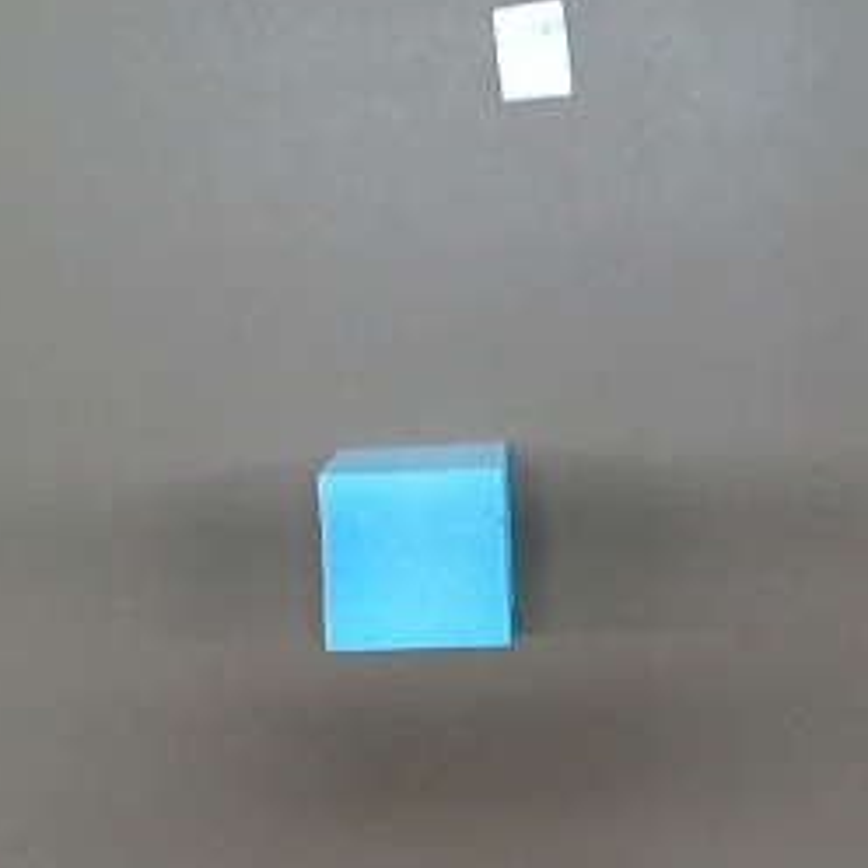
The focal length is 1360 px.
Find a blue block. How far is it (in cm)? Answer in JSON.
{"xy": [414, 516], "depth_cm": 43.7}
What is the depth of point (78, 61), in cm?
47.8
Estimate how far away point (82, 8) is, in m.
0.474
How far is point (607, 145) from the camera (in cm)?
47.4
